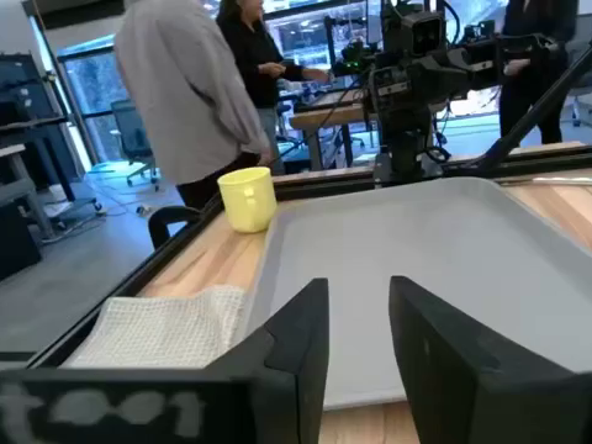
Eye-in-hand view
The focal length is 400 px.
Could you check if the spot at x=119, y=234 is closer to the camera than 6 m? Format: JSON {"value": true}
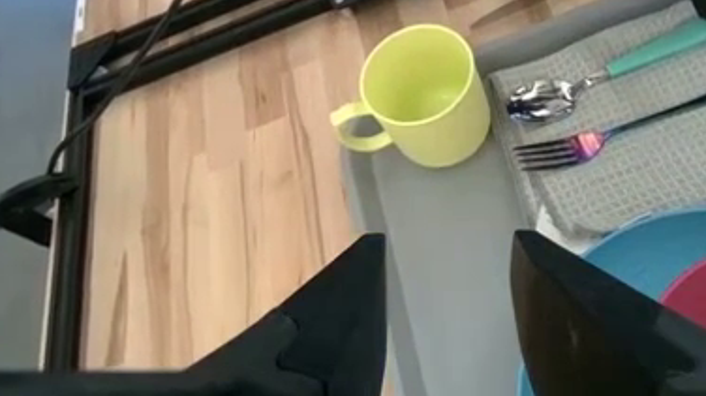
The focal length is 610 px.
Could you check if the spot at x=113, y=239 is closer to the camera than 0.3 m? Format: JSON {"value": false}
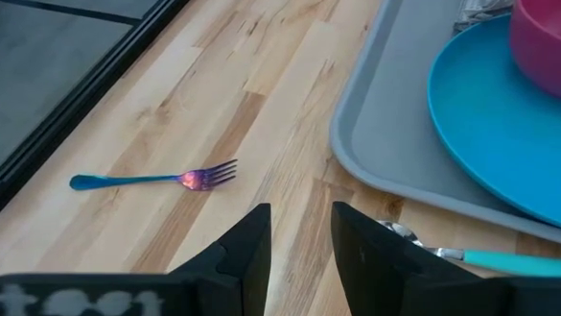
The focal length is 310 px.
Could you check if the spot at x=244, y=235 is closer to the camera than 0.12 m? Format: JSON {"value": true}
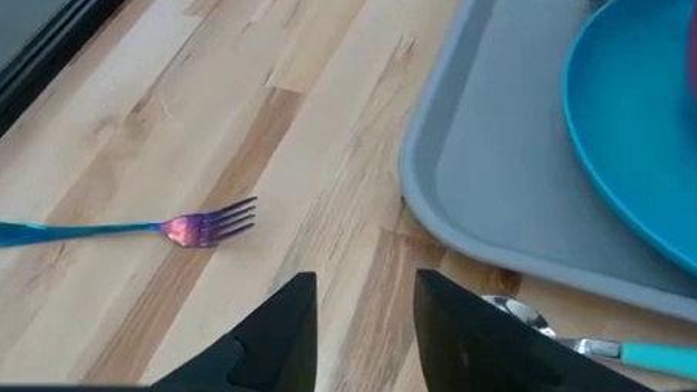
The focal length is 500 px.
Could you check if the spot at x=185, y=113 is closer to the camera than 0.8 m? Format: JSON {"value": true}
